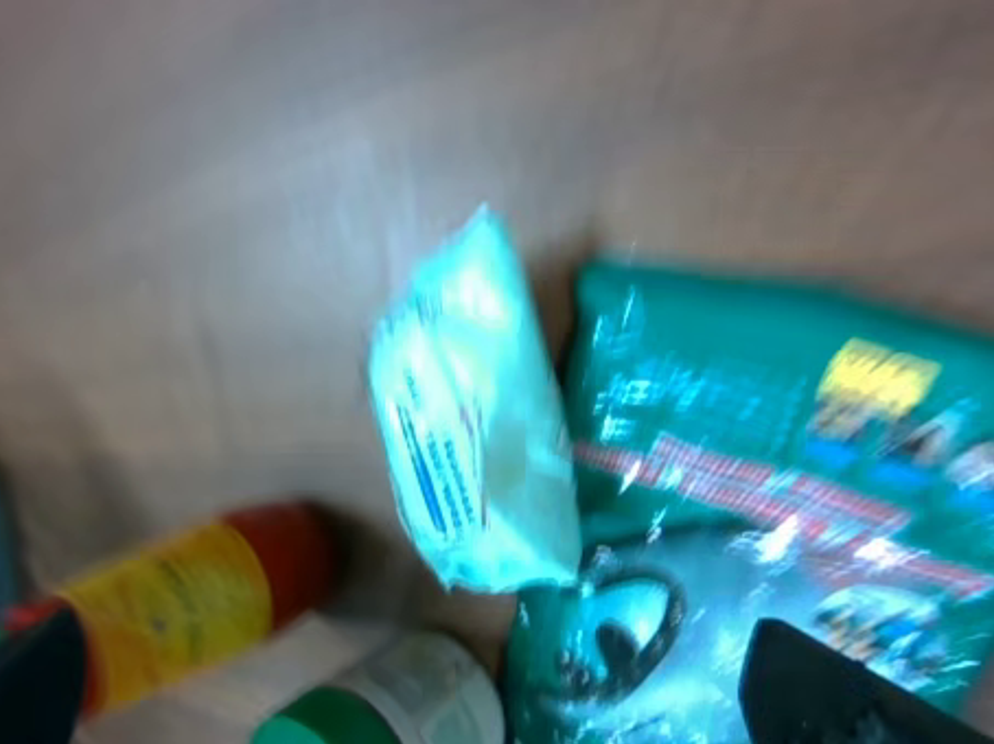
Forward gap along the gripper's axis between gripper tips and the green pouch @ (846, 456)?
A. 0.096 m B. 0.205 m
A
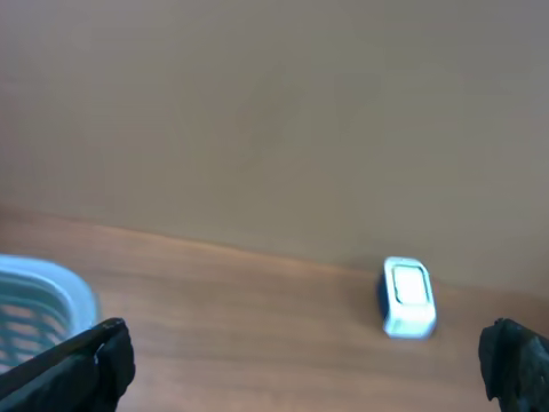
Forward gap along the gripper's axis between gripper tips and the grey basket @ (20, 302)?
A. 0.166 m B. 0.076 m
A
